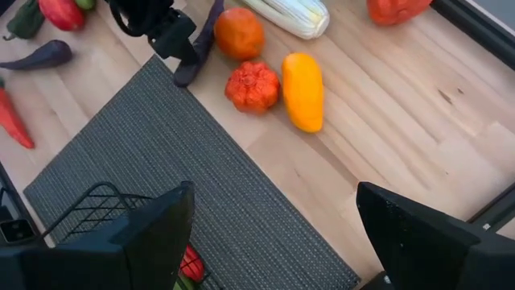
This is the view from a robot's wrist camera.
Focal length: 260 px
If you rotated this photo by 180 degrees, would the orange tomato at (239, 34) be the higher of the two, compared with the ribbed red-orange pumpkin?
no
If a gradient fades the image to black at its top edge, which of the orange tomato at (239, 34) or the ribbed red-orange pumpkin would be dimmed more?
the orange tomato
